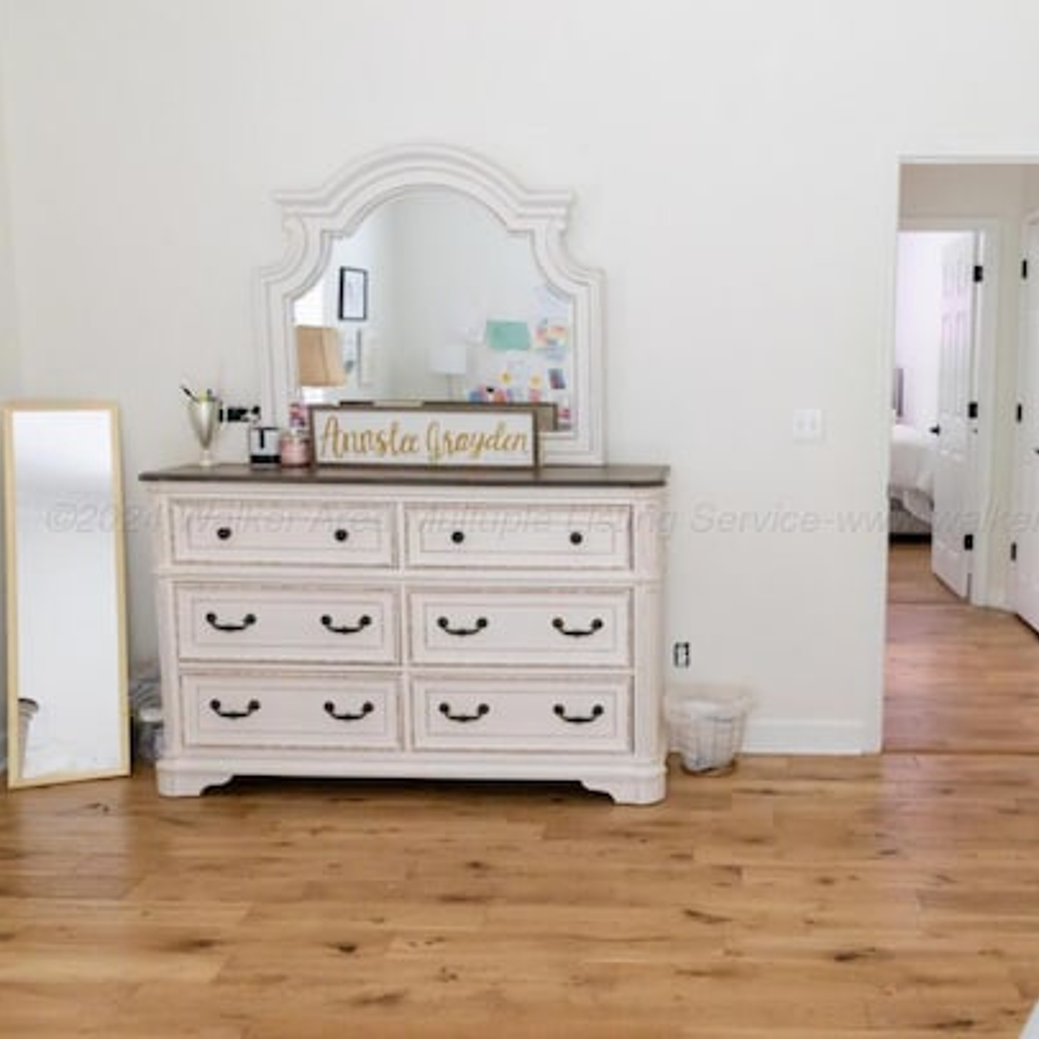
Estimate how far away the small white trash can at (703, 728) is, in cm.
387.9
